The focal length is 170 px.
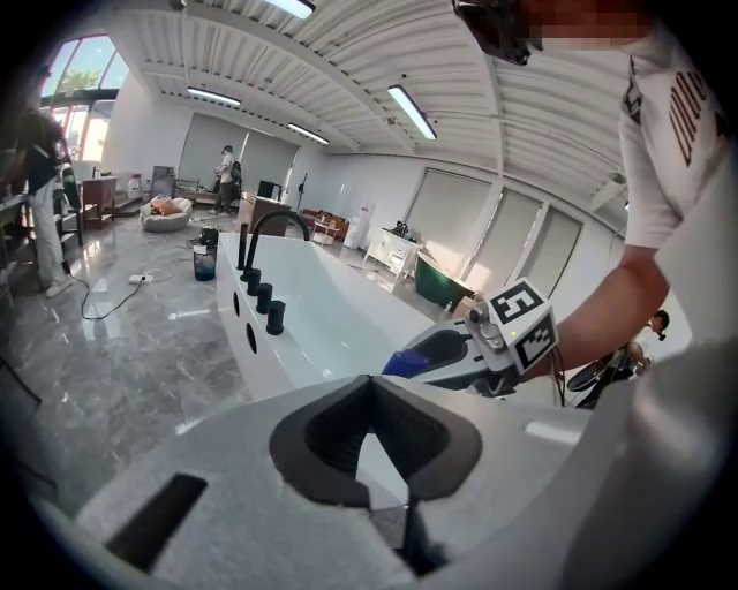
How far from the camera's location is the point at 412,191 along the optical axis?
3.670 metres

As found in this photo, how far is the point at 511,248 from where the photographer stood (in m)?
2.750

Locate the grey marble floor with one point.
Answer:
(108, 293)

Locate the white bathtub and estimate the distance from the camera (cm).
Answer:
(336, 327), 120.9 cm

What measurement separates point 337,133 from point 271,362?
17.691ft

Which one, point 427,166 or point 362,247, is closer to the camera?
point 427,166

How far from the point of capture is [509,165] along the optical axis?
2.249 m

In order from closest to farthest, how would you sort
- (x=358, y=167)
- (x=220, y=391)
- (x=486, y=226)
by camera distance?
(x=220, y=391) < (x=486, y=226) < (x=358, y=167)

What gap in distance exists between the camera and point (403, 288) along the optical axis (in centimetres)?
320.1

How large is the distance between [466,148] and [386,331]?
12.284ft

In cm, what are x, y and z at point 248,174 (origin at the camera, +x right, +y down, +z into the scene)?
(-372.1, -362.9, 410.4)

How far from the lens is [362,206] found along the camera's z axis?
4.177 metres

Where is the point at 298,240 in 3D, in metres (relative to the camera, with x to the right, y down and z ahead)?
(-0.601, -0.438, 1.371)

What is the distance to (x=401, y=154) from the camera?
139.35 inches

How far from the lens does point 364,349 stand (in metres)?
1.093

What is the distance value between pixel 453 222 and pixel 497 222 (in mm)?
896

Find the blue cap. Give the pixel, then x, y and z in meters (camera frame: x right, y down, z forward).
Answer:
(407, 364), at (0.047, 0.089, 0.202)

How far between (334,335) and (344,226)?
416.6cm

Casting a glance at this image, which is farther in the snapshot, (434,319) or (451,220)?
(451,220)

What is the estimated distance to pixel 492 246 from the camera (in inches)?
116.96
